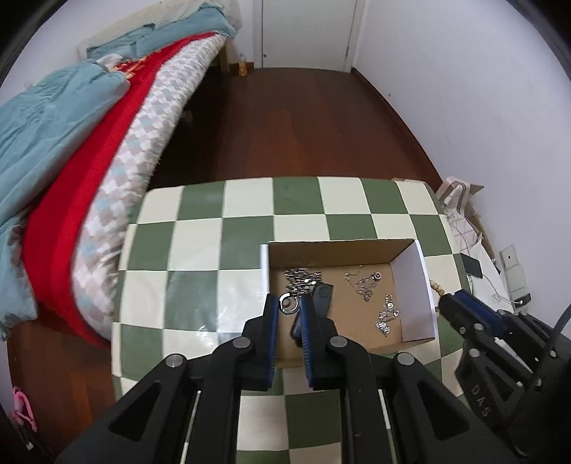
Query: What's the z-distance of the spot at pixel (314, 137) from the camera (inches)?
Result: 42.5 inches
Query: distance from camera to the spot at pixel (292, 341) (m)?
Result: 0.242 meters
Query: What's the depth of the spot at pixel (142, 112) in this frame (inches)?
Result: 16.9 inches
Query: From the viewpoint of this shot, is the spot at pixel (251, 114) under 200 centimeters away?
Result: yes
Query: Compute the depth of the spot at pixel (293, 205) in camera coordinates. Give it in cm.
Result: 32.7 centimeters
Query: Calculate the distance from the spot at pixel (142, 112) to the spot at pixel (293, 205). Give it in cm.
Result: 52.1 centimeters
